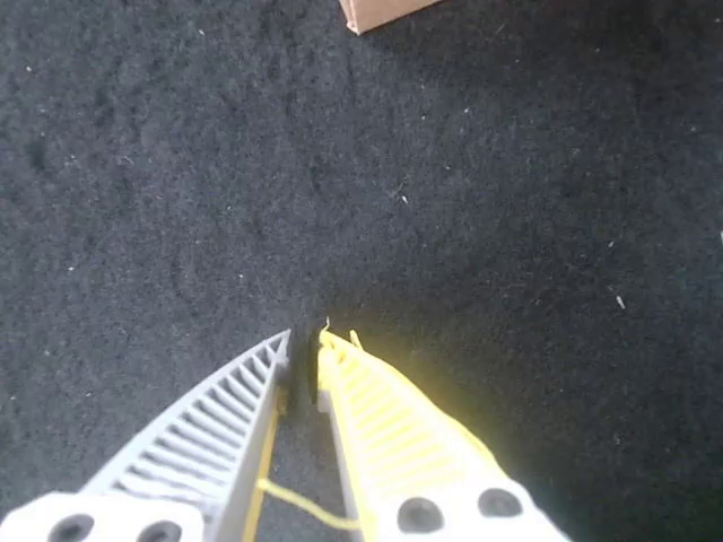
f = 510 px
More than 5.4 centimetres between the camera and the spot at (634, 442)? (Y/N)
Y
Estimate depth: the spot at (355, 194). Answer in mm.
143 millimetres
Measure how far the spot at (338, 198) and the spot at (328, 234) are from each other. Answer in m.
0.011 metres
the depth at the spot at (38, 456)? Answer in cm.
15.0 centimetres
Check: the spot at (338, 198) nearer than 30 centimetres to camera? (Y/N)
Y
